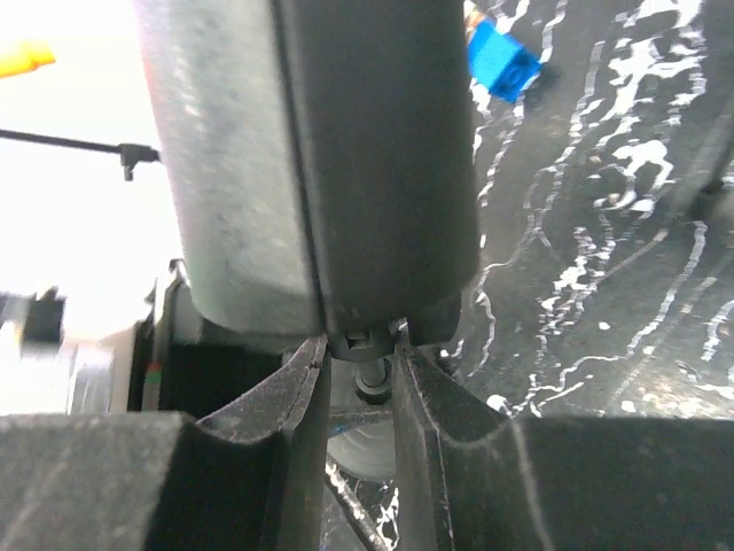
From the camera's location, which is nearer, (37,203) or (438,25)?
(438,25)

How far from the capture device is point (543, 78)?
0.972 ft

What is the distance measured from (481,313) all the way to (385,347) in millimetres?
230

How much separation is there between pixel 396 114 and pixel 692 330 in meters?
0.244

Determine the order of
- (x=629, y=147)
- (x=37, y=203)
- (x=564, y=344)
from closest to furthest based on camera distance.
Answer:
1. (x=629, y=147)
2. (x=564, y=344)
3. (x=37, y=203)

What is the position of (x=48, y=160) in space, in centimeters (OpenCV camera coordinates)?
(-41.7, -15.7, 58.2)

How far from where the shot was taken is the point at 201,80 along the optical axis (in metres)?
0.070

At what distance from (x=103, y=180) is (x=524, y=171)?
23.16 inches

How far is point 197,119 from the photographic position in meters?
0.072

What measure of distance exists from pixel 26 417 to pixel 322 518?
529mm

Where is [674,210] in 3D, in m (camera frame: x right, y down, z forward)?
(0.169, -0.038, 0.245)

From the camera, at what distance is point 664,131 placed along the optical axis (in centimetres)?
24.7

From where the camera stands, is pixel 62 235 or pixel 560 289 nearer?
pixel 560 289

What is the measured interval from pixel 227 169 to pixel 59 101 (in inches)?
25.02

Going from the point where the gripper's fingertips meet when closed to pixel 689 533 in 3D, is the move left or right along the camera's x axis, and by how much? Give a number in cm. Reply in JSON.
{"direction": "right", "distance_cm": 2.3}

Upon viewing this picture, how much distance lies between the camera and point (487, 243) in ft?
1.088

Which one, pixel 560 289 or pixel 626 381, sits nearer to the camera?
pixel 626 381

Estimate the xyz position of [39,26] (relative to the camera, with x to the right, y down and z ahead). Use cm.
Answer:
(-30.2, -23.3, 41.0)

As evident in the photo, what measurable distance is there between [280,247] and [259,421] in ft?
0.097

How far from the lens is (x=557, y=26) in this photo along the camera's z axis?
11.35 inches

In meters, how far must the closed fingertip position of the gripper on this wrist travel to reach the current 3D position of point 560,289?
0.193

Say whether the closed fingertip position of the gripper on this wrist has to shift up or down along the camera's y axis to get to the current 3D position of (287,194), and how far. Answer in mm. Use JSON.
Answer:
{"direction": "up", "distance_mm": 34}

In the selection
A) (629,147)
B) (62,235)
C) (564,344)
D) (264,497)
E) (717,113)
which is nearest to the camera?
(264,497)

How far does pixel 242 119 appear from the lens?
70mm

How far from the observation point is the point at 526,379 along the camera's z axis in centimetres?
31.2

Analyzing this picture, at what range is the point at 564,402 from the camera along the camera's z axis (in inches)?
11.54

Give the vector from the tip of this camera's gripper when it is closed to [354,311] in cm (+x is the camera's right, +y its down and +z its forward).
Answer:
(-0.1, -1.4, -6.8)
